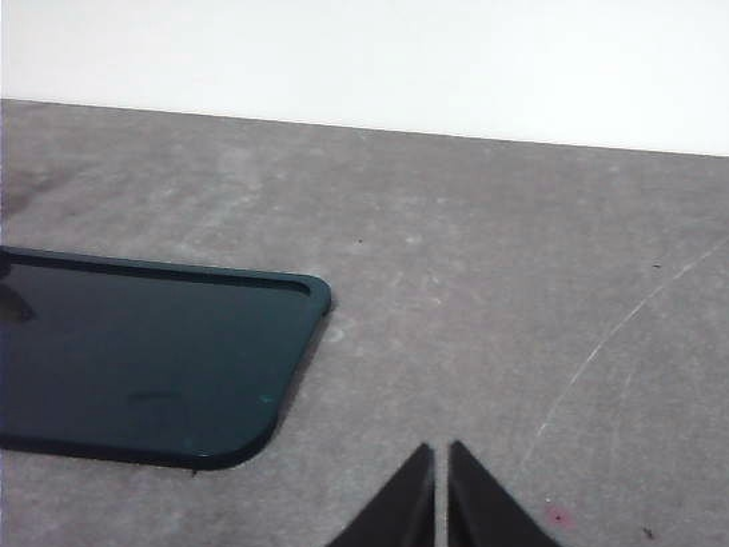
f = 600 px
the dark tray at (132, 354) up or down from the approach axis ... Down
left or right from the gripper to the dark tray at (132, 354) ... Left
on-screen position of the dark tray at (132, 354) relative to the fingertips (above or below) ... Above
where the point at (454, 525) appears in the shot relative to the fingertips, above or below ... Below
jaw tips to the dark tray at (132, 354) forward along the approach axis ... 19.3 centimeters
